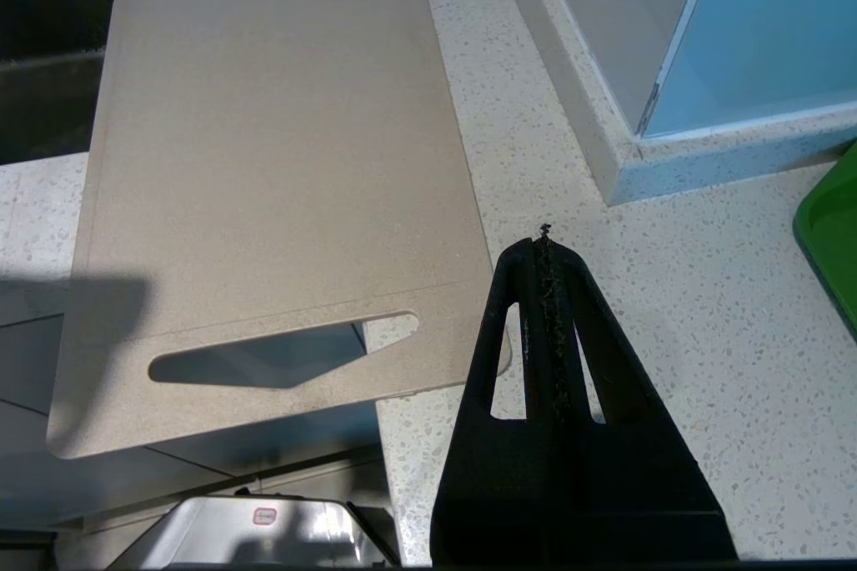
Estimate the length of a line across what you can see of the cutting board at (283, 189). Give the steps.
Real span ≈ 23.9 cm
Edges: (78, 230), (465, 154)
Span in the image = √((465 - 78)² + (230 - 154)²) = 394 px
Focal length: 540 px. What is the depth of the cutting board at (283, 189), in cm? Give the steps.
Depth = focal length × real span / span in the image = 540 × 23.9 / 394 = 32.8 cm
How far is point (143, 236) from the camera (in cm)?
32.3
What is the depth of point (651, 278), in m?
0.334
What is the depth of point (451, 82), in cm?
39.1
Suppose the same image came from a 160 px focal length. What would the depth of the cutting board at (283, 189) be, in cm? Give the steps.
Depth = focal length × real span / span in the image = 160 × 23.9 / 394 = 9.7 cm
